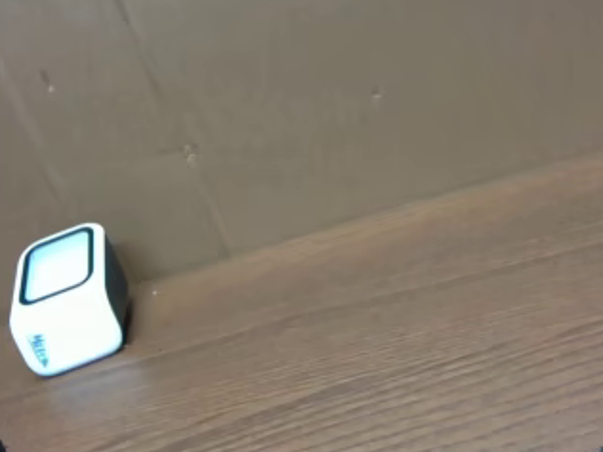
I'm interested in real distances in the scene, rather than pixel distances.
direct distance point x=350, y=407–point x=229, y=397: 3.8 inches
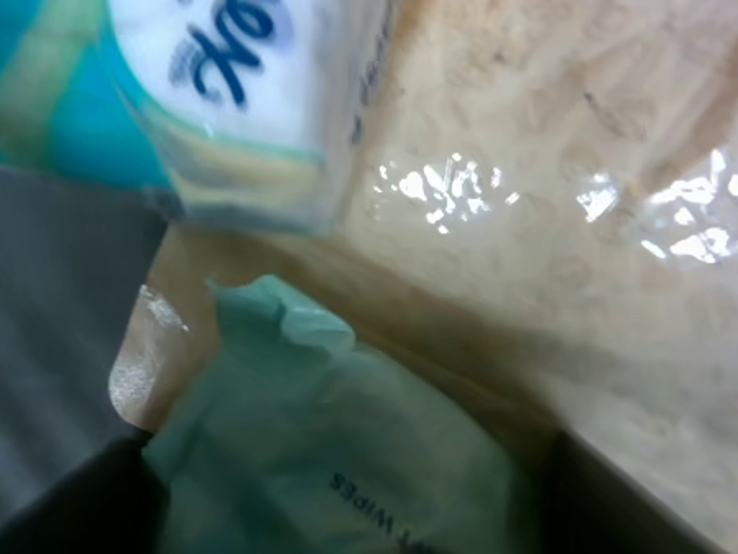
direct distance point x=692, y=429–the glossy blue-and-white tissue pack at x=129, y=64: 3.6 inches
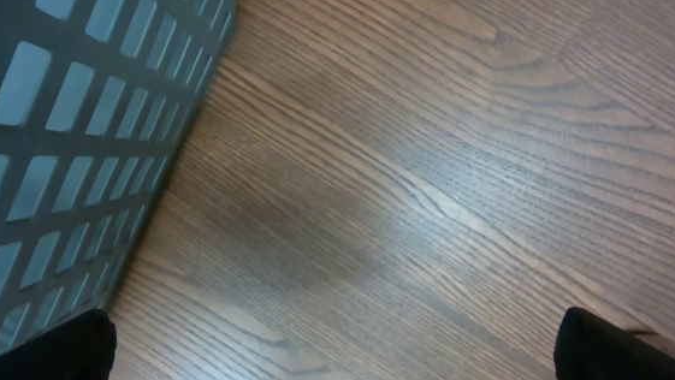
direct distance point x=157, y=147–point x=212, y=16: 3.3 inches
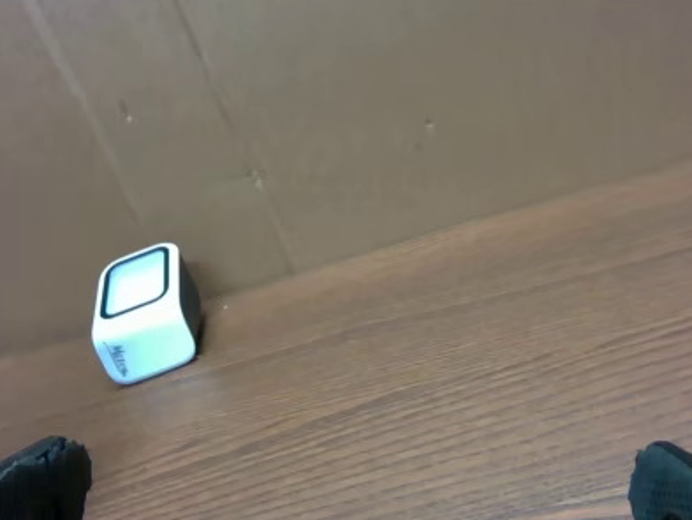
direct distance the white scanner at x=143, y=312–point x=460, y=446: 13.0 inches
